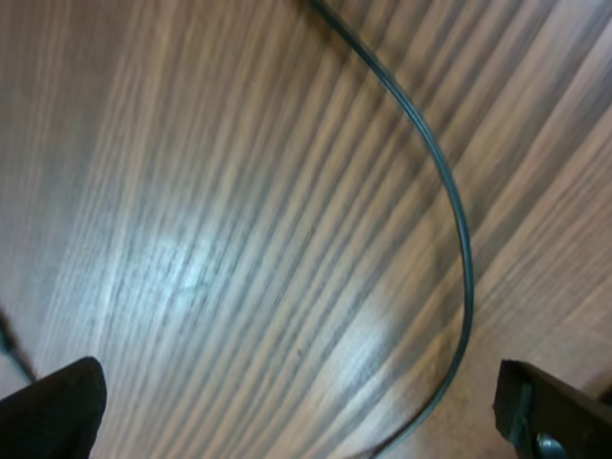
<question>What distance separates pixel (434,181) from the camera in centimetres?</question>
<answer>14.6 cm</answer>
<question>What distance separates pixel (460,137) from the camera in centimetres?</question>
<answer>13.8 cm</answer>
<question>Which is further off, pixel (585,84) or pixel (596,251)?</question>
<answer>pixel (596,251)</answer>
<question>Distance between pixel (596,251) and pixel (434,181) please
Report lengths in centimetres.</question>
<answer>6.9 cm</answer>
